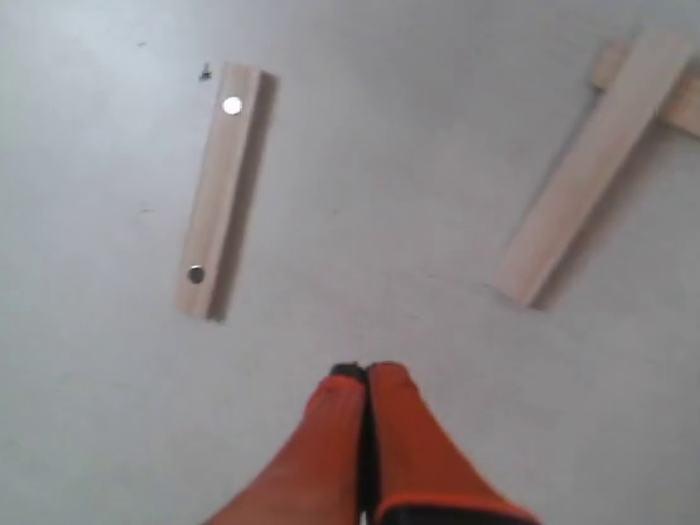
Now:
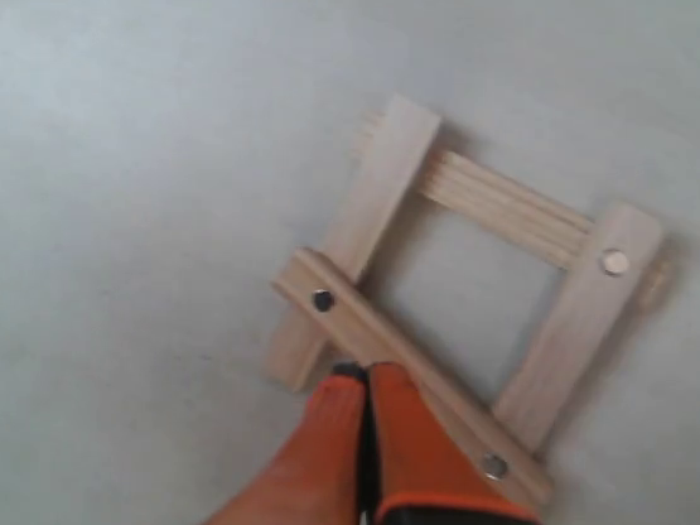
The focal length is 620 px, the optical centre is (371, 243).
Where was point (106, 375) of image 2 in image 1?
[335, 292]
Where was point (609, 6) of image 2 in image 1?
out of view
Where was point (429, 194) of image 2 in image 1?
[675, 122]
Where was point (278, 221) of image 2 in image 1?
[509, 150]
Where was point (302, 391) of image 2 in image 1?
[528, 311]
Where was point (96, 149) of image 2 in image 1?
[331, 83]
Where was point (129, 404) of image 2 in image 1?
[357, 319]
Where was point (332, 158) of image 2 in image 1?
[567, 89]
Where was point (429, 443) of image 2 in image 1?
on the gripper
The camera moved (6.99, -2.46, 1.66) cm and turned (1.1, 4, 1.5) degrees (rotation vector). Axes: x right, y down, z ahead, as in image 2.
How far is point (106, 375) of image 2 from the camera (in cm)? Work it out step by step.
Match in image 1: (335, 292)
Lens distortion: small
With the camera's turn undone = (335, 292) rotated by (-1.1, -4, -1.5) degrees = (293, 306)
Shift in x = 293 - 106 = 187 px
Pixels from centre = 293 - 371 = -78 px
Depth = (focal length · move right - pixels from centre · move ahead) / shift = (620 · 6.99 - (-78) · 1.66) / 187 = (4333.8 - (-129.48)) / 187 = 4463.28 / 187 = 23.9 cm
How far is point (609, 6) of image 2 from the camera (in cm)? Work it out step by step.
Match in image 1: out of view, so can't triangulate
Estimated depth ≈ 20.8 cm
